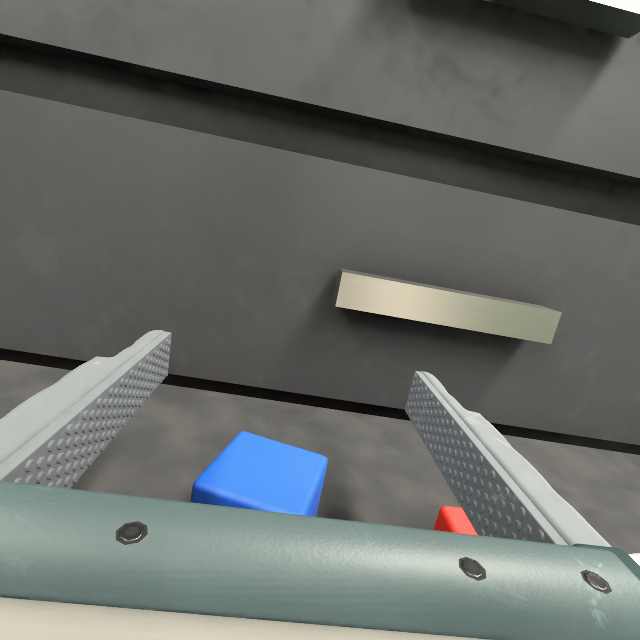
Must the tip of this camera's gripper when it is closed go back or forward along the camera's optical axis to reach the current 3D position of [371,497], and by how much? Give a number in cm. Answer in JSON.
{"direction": "forward", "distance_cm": 3.0}

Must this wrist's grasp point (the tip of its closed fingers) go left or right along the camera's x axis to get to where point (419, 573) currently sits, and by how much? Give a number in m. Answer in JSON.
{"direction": "right", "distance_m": 0.031}

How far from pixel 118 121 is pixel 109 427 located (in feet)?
0.946

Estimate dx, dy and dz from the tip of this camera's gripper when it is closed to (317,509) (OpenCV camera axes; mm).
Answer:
(13, 71, -4)

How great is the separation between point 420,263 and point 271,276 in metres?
0.139

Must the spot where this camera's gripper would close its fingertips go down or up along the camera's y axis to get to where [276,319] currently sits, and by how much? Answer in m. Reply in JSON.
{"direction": "up", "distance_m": 0.029}

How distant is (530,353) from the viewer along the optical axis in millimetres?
389

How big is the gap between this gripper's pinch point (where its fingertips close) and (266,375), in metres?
0.179

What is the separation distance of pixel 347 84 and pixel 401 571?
35.1cm

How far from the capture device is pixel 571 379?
1.308 ft

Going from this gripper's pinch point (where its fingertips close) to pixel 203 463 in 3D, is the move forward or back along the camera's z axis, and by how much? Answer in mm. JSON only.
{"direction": "forward", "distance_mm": 31}

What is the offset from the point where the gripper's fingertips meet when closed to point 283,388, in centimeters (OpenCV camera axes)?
(-2.2, 4.0, 17.8)

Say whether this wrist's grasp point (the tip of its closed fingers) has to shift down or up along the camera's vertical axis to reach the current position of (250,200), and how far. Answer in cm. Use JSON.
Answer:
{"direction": "up", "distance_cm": 13.3}

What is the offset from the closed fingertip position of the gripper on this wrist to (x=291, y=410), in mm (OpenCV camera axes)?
(-10, 48, 120)

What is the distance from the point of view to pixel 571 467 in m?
0.321

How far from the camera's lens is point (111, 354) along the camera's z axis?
36.6 centimetres

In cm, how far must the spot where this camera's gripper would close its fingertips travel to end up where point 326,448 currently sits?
9.9

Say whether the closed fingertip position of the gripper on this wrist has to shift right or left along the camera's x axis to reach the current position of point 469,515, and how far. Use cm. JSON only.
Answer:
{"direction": "right", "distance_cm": 6.6}

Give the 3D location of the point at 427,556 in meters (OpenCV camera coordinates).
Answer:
(0.019, 0.042, 0.069)

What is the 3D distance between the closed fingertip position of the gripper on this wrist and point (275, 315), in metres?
0.165
